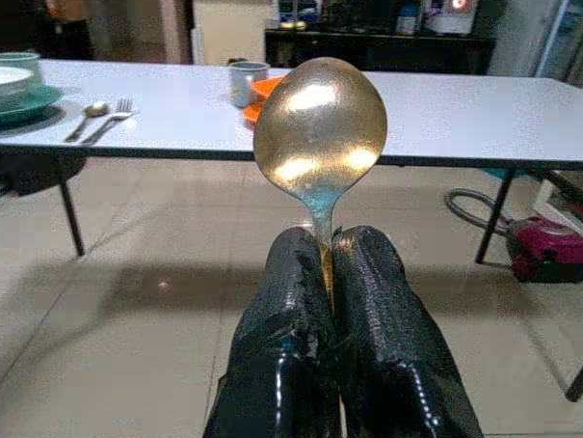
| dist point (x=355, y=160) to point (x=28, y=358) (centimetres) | 122.3 |
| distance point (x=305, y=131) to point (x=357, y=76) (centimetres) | 2.6 |
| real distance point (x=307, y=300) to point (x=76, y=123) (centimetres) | 70.5 |
